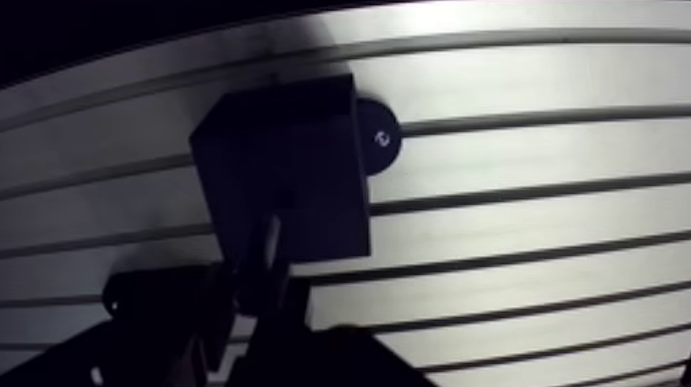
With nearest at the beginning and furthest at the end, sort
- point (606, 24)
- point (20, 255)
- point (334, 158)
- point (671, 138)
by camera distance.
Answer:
point (334, 158)
point (606, 24)
point (671, 138)
point (20, 255)

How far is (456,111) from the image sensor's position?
0.289 m

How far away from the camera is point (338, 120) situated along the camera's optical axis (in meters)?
0.222

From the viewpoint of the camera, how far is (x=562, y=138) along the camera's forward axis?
0.970 ft

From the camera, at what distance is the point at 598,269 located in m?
0.341

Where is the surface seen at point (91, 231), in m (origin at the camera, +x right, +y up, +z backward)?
(-0.179, -0.024, -0.332)

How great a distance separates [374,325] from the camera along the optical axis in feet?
1.217

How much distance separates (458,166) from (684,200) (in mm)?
176

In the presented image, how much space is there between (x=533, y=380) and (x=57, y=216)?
397 millimetres

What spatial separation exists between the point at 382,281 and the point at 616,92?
197mm

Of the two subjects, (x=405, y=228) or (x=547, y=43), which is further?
(x=405, y=228)

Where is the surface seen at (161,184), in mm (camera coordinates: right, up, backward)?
(-117, 7, -314)

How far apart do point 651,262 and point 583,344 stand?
0.090 metres

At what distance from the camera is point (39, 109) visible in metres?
0.294

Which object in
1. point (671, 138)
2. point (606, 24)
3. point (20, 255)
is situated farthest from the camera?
point (20, 255)

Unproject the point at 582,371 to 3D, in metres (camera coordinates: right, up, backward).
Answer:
(0.204, -0.150, -0.391)

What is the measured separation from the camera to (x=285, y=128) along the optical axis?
8.81 inches

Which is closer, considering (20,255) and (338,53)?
(338,53)

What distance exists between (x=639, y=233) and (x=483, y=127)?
0.147 metres

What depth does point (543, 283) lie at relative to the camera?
34.7cm

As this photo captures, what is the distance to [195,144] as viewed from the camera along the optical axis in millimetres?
227

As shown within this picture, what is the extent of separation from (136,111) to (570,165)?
26.8 centimetres

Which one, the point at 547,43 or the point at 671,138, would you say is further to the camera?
the point at 671,138
